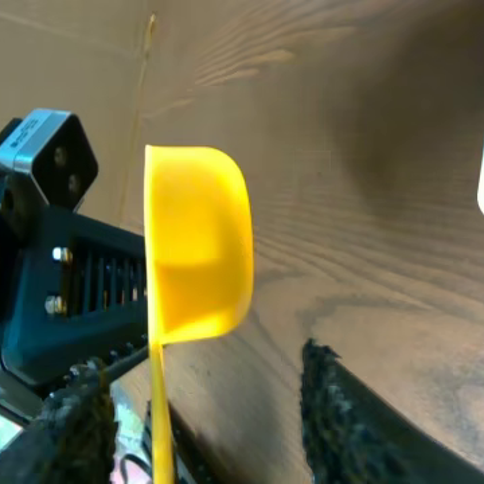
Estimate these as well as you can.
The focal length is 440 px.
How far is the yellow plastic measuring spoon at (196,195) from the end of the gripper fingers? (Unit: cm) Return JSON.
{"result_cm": 6.0}
